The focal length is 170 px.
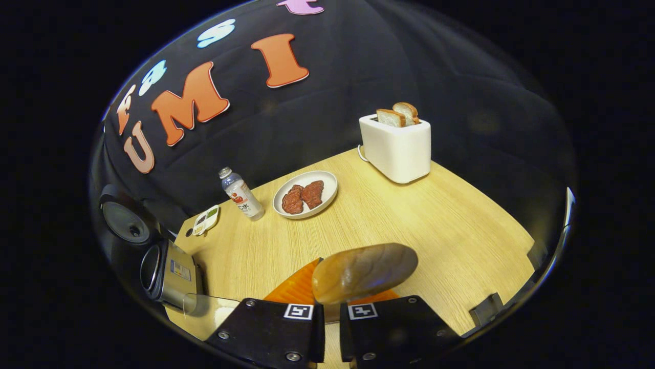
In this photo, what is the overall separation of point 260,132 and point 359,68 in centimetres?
46.4

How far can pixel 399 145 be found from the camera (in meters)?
0.302

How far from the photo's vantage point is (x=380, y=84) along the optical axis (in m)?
0.503

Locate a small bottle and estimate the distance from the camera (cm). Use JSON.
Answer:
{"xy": [242, 196], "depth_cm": 38.6}

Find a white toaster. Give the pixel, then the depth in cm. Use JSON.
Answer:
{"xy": [396, 146], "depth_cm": 30.7}

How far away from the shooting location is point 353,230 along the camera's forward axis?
1.026 feet

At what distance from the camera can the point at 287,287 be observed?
92mm

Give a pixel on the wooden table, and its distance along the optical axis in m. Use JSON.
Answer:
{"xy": [435, 220], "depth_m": 0.262}

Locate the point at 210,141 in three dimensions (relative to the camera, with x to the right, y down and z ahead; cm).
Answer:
(-45.2, -20.1, 49.1)

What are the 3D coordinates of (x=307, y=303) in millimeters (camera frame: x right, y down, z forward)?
(-12, 79, 76)

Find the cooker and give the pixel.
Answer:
(166,271)

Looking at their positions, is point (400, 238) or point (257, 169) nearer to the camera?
point (400, 238)

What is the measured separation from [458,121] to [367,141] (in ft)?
1.461

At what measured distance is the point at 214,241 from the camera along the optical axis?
0.410 m

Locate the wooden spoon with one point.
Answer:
(364, 271)

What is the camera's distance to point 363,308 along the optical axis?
6.5cm

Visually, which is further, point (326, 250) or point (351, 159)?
point (351, 159)

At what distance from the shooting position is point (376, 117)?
1.316 ft

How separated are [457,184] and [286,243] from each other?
43.3 centimetres

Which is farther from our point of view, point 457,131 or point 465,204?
point 457,131

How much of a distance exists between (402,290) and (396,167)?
0.916ft

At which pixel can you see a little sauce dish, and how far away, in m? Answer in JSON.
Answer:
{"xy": [205, 219], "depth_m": 0.507}

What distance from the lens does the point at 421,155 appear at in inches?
12.46
